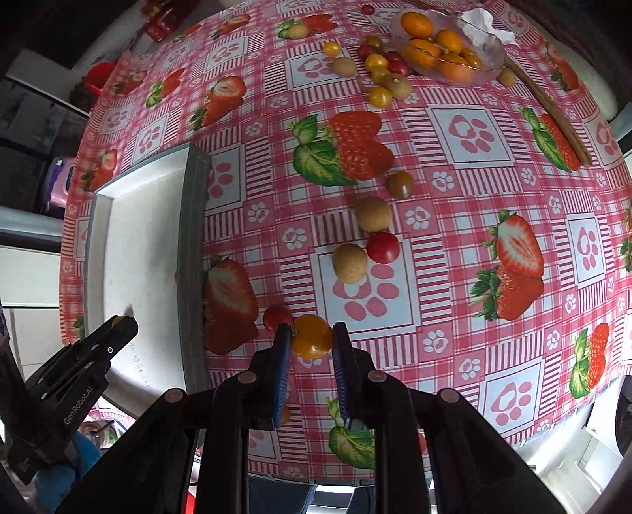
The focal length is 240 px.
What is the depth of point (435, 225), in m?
0.164
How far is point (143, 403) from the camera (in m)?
0.217
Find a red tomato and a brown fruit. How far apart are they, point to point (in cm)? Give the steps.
Red tomato: pixel (382, 248), depth ≈ 15.7 cm
Brown fruit: pixel (350, 257), depth ≈ 15.8 cm
Gap across the image ≈ 2.3 cm
Depth gap = 15.8 − 15.7 = 0.1 cm
Distance = √(gap across the image² + depth gap²) = √(2.3² + 0.1²) = 2.3 cm
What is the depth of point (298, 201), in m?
0.191
